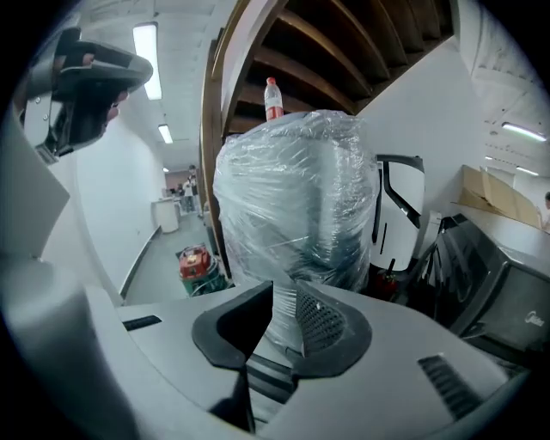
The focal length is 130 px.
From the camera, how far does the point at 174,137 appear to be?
272.7 centimetres

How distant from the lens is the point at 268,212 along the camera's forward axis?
0.328m

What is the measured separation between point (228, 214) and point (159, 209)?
3.004 metres

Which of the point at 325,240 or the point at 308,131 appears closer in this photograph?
the point at 308,131

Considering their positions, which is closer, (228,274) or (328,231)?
(328,231)

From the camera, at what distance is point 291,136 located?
0.807ft

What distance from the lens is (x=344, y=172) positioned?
0.244 m

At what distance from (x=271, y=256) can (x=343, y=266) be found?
0.636ft

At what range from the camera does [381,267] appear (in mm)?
770

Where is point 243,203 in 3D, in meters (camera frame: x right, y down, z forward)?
(-0.108, -0.048, 0.388)

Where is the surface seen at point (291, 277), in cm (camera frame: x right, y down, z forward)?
(3.3, 15.2, 32.1)

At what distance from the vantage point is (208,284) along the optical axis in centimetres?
79.3

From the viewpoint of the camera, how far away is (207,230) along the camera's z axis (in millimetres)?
1350

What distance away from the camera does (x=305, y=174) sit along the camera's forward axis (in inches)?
9.97

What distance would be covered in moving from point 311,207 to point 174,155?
502.4 cm

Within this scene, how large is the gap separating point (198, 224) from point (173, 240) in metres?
0.809

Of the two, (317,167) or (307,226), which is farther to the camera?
(307,226)

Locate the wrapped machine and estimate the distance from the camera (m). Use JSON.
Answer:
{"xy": [296, 198], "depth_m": 0.277}

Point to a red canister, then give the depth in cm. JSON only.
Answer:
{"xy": [193, 263], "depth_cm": 75.2}
